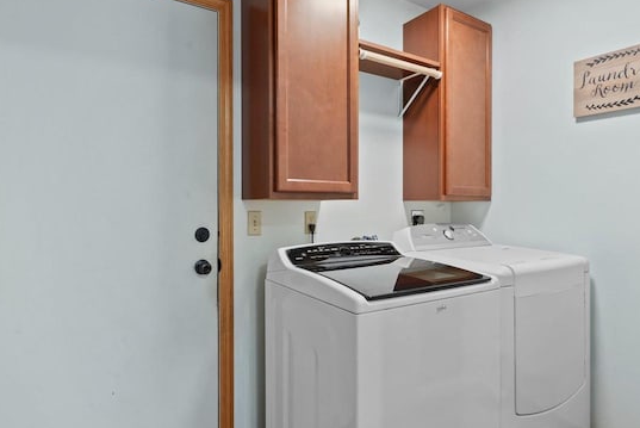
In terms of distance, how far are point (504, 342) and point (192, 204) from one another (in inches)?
55.7

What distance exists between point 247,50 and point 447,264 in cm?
132

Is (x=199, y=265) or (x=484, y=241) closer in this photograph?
(x=199, y=265)

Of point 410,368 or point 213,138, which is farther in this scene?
point 213,138

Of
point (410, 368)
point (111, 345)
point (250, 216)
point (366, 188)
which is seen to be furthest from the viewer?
point (366, 188)

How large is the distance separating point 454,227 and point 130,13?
77.9 inches

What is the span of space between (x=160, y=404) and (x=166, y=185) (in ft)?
3.00

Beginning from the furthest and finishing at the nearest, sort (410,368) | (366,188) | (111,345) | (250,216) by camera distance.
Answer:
(366,188), (250,216), (111,345), (410,368)

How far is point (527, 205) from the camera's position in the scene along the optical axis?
2.26m

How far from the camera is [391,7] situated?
2.36 m

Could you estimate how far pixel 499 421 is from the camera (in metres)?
1.54

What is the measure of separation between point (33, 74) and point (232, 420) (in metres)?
1.62

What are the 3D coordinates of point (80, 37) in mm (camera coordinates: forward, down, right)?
(1489, -659, -894)

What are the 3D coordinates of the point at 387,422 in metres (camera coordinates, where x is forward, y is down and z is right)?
(1.25, 0.66, 0.22)

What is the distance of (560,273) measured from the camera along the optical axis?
1.75 m

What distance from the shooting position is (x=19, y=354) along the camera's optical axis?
4.62 feet

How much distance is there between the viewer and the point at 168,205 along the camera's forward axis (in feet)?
5.51

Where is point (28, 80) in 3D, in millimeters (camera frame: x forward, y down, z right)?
(1411, -471, -1027)

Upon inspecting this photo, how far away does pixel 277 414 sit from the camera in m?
1.72

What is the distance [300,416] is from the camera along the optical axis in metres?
1.53

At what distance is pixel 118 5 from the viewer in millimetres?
1554

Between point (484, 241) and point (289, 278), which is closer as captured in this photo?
point (289, 278)

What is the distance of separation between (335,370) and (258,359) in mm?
710
